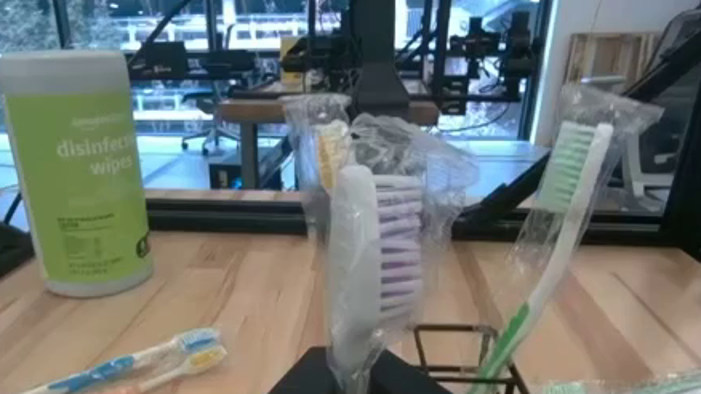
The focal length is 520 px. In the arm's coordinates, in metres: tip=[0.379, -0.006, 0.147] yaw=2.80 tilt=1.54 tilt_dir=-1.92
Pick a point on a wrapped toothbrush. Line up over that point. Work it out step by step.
Wrapped toothbrush: at (357, 237)
Where the gripper would land: (350, 365)
Error right in the picture ≈ 0.000 m
Error up in the picture ≈ 0.002 m
Picture right, in the arm's axes = (cos(yaw), sin(yaw)) = (cos(2.80), sin(2.80)) = (-0.942, 0.335)
Picture up, in the arm's axes = (-sin(yaw), cos(yaw)) = (-0.335, -0.942)
Move = error right × picture right + error up × picture up = 0.000 × (-0.942, 0.335) + 0.002 × (-0.335, -0.942) = (-0.001, -0.002) m
Target = tip + move = (0.379, -0.006) + (-0.001, -0.002) = (0.378, -0.008) m
Distance to move = √((-0.001)² + (-0.002)²) = 0.002 m
Lined up before moving (within 0.02 m)? 0.002 < 0.02, so yes
